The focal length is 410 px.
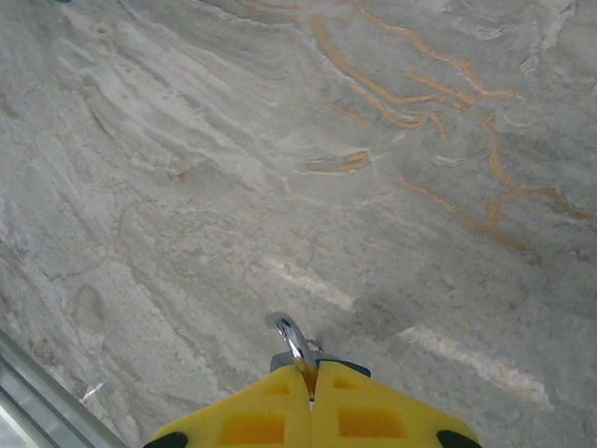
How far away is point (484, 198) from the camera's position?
0.117m

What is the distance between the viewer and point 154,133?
188 millimetres

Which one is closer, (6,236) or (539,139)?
(539,139)

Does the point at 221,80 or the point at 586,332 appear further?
the point at 221,80

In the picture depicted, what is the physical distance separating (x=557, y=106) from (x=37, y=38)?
256 mm

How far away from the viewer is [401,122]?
0.416ft

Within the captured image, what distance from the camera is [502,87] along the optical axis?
111mm

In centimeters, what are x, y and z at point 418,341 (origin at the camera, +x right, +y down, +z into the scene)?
(4.0, 3.9, 13.3)

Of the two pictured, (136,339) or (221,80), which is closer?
(221,80)

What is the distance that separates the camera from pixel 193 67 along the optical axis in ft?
0.558

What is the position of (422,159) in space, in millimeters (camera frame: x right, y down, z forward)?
(38, -20, 125)

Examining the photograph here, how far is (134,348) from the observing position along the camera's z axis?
0.220 metres

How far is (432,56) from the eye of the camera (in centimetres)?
11.9

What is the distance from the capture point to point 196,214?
0.180 metres

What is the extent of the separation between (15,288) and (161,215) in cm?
17.2

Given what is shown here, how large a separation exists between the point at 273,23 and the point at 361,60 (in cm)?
3.9

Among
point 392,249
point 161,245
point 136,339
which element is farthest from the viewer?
point 136,339

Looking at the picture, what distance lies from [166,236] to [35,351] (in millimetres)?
173

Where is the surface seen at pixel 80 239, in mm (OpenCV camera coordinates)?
(-125, 9, 233)

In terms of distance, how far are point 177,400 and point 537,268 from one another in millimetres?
178

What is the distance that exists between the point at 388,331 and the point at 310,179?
0.197 ft

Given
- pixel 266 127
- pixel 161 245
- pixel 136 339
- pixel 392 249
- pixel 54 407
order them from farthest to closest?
pixel 54 407 > pixel 136 339 > pixel 161 245 > pixel 266 127 > pixel 392 249

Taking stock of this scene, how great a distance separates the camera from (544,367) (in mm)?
114
